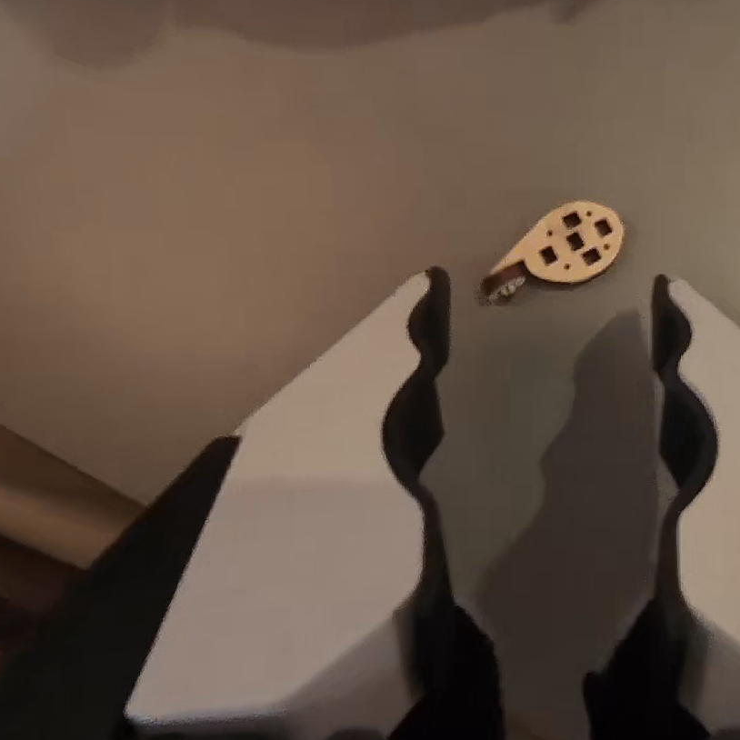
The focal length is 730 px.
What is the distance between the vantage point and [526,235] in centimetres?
16.7

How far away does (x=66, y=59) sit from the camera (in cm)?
20.8

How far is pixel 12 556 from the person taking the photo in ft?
0.75

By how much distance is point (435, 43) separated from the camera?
0.581ft

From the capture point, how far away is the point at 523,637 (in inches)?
6.38
